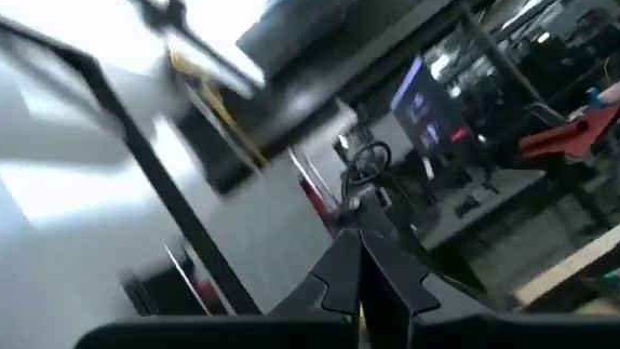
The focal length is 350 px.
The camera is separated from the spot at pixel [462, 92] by 11.3 feet.
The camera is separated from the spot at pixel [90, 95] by 2.7 feet.
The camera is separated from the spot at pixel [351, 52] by 11.6 feet.
